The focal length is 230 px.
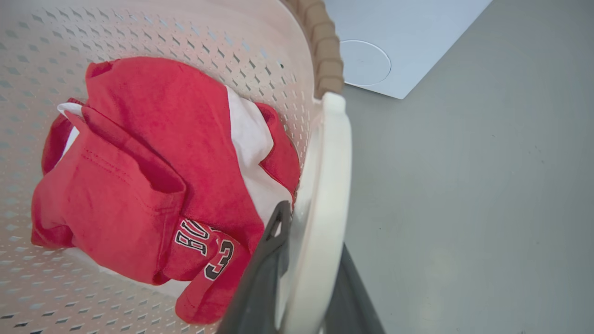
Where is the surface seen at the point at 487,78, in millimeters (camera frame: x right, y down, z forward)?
(391, -179, 450)

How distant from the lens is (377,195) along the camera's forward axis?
0.43 m

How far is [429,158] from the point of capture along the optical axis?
0.43 metres

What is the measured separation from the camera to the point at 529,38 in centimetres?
45.9

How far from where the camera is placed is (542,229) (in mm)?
415

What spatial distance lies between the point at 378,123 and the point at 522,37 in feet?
1.25

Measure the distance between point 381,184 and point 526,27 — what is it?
48.4cm

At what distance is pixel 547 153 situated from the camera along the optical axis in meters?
0.43

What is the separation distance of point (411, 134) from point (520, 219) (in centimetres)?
26.4

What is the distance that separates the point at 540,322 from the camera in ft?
1.25

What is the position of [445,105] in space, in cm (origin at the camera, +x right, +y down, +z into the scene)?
(29.7, -12.2, 44.5)

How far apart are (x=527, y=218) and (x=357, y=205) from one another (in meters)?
0.34

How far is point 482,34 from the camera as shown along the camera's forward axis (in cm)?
46.1

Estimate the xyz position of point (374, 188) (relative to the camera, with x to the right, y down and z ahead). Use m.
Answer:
(0.149, 0.042, 0.430)

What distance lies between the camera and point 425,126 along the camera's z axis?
0.44m

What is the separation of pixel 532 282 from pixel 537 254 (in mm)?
54

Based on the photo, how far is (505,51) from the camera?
1.497ft

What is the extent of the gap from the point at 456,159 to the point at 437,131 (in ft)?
0.21
